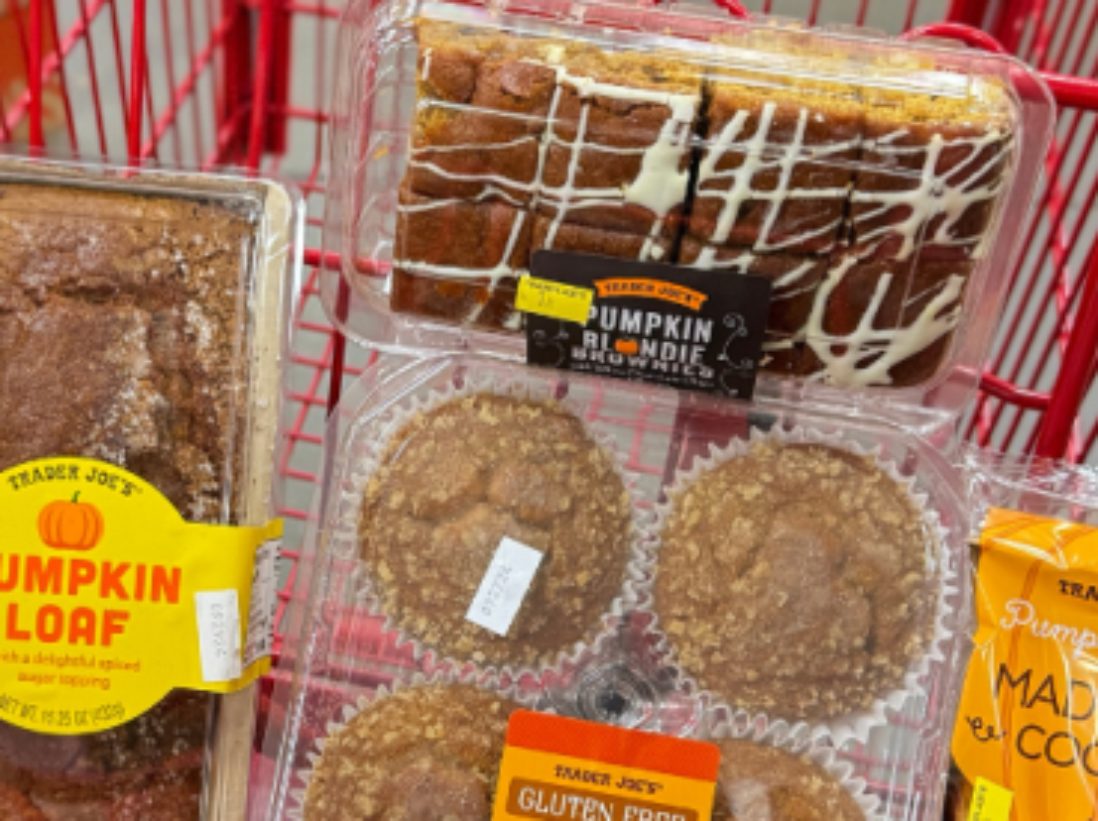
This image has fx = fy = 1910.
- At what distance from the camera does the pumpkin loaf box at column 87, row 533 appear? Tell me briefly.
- Close to 496mm.
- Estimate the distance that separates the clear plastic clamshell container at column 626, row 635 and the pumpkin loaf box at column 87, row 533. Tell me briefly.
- Roughly 154mm.
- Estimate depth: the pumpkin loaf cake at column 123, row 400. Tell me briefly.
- Looks like 505mm.
